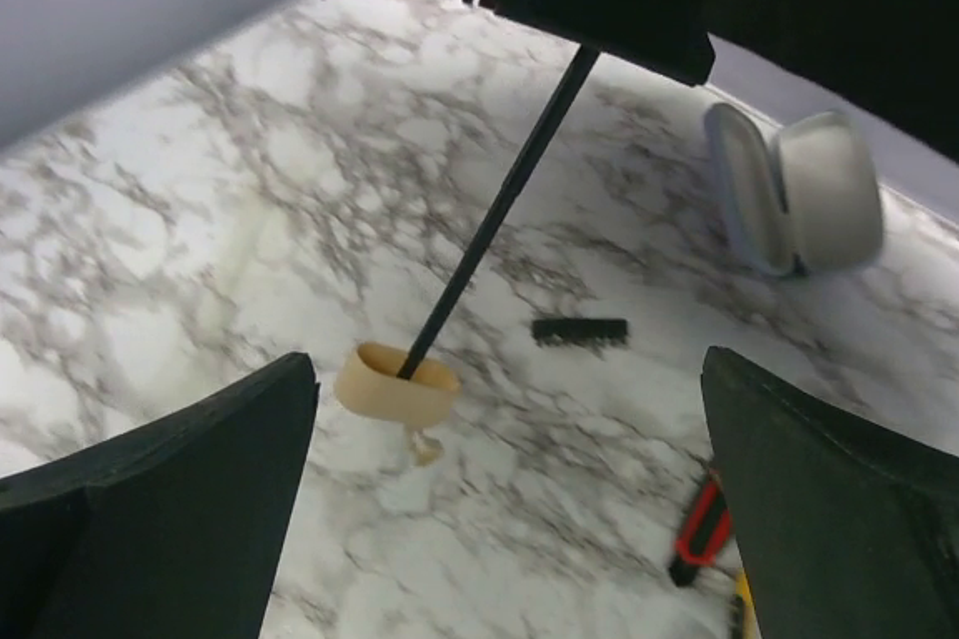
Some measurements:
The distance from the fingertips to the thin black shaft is sixteen centimetres.
